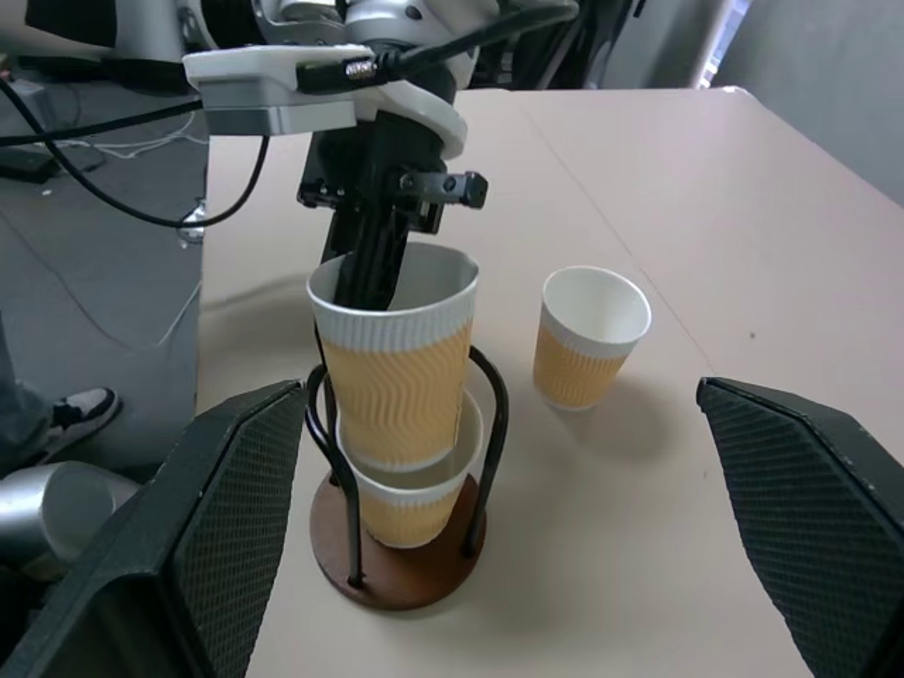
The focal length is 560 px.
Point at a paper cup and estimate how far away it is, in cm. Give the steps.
Pixel: (595, 317)
Edge pixels: (584, 408), (601, 269)
Size in the image = √((601 − 584)² + (408 − 269)²) = 140 px
True size ≈ 9.9 cm
Distance = focal length × true size ÷ size in the image = 560 × 9.9 ÷ 140 = 39.6 cm
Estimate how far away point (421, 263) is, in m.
0.249
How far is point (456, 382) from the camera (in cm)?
23.6
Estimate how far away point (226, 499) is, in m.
0.068
